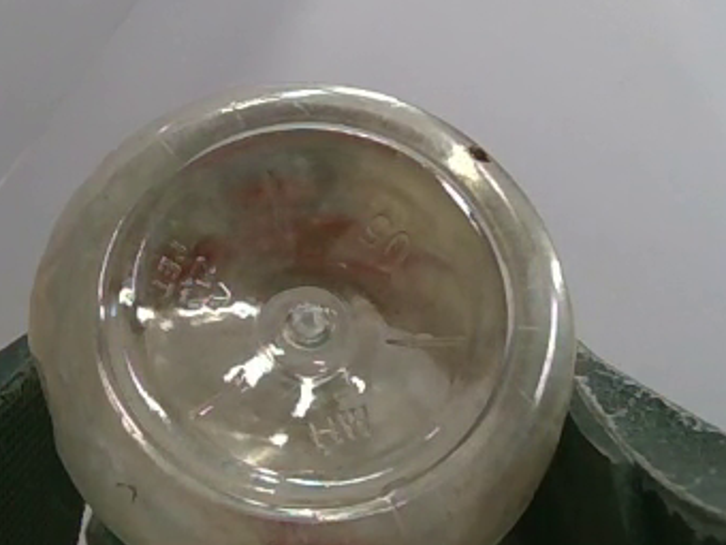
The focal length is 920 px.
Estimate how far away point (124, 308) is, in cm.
9.3
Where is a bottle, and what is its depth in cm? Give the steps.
Pixel: (304, 343)
Endpoints: (126, 542), (484, 151)
Apparent size = sqrt((484 - 126)^2 + (542 - 151)^2) = 530 px
Physical size ≈ 5.4 cm
Distance = focal length * physical size / apparent size = 920 * 5.4 / 530 = 9.4 cm
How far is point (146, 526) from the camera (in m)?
0.083
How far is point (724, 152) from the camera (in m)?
0.850
